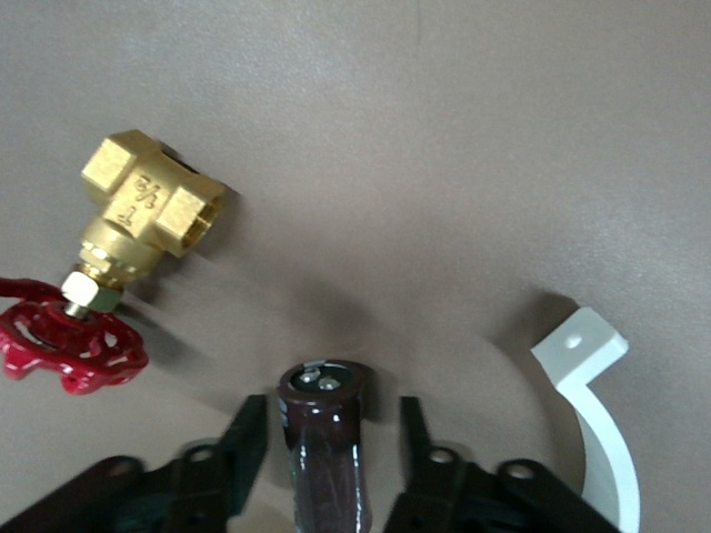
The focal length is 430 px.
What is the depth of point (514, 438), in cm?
16.7
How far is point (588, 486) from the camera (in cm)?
16.6
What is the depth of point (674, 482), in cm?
17.0
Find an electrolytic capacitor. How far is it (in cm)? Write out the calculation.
Location: (321, 438)
Endpoints: (288, 447), (361, 445)
Span in the image = √((361 − 288)² + (447 − 445)²) = 73 px
Real span ≈ 2.5 cm
Distance from the camera = focal length × real span ÷ span in the image = 430 × 2.5 ÷ 73 = 14.7 cm
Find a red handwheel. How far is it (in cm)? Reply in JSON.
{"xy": [48, 325], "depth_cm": 12.7}
